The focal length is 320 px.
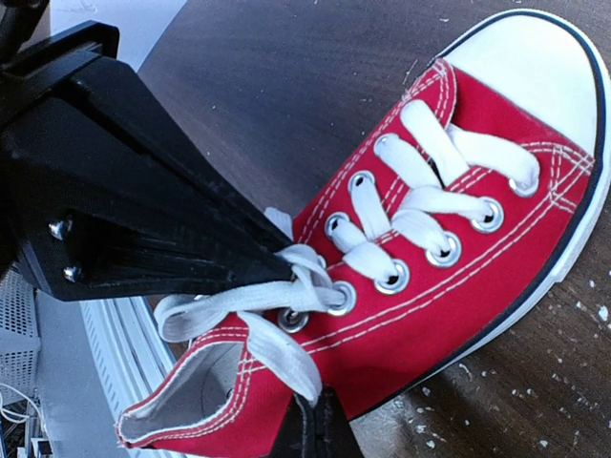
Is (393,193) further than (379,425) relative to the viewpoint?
No

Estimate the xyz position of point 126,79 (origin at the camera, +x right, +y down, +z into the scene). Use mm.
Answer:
(-49, -39, 71)

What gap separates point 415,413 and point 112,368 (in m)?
0.286

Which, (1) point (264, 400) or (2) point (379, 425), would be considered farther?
(2) point (379, 425)

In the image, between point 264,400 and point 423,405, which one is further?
point 423,405

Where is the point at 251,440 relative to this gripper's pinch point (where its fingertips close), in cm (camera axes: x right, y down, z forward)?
(-2.2, 2.1, 0.4)

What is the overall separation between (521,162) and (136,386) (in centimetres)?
30.2

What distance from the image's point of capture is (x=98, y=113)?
0.208 feet

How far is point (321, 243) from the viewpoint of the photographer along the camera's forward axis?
0.106 metres

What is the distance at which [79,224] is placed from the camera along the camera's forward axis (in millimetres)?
68

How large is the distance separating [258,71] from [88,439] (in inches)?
17.86

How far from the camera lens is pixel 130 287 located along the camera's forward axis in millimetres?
86

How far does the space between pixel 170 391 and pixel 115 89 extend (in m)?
0.118

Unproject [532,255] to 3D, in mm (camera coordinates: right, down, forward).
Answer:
(64, 8, 78)

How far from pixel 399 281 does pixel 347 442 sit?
4.3 centimetres

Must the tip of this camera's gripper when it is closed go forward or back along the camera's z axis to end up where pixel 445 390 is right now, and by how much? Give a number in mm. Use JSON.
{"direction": "forward", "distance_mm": 20}

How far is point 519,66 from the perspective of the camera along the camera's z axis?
8.3 cm

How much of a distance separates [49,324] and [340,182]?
24.45 inches

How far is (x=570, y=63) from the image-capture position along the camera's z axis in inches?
2.84

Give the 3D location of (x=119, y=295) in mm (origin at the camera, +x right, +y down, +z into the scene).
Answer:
(-59, 21, 87)

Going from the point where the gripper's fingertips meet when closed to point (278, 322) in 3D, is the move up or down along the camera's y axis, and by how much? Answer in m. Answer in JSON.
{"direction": "up", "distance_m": 0.028}

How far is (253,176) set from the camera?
20.5 centimetres

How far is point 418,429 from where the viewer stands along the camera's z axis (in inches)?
4.42

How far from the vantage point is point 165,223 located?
0.067m

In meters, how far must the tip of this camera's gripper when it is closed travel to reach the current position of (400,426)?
0.054

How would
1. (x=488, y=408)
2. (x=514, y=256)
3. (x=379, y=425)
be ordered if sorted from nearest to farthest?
1. (x=514, y=256)
2. (x=488, y=408)
3. (x=379, y=425)

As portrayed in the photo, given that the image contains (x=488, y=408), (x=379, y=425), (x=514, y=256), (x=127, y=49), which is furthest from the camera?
(x=127, y=49)
